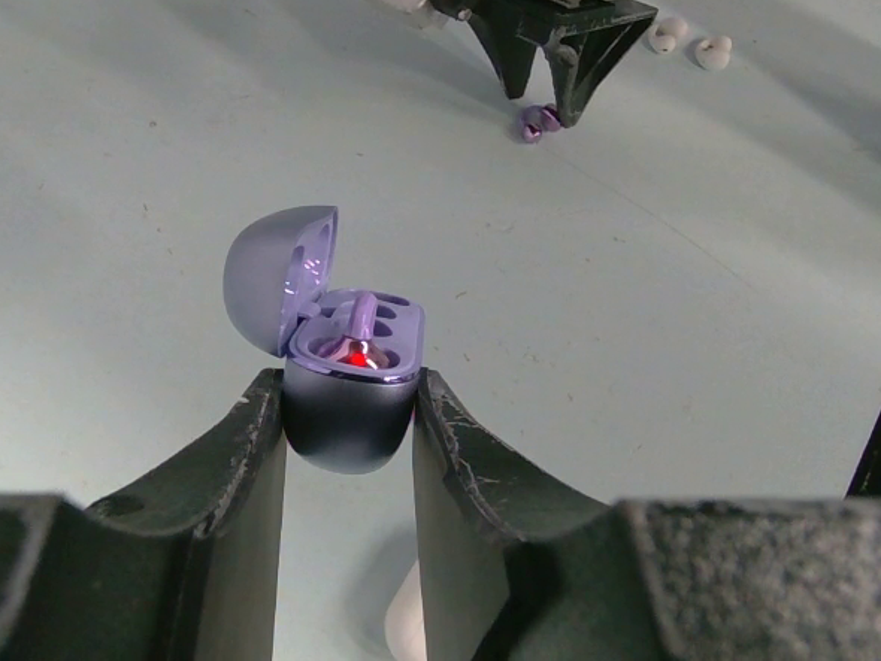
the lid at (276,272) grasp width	21 millimeters
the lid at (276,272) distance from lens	128 millimeters
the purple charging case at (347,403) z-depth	120 millimeters
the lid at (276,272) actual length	31 millimeters
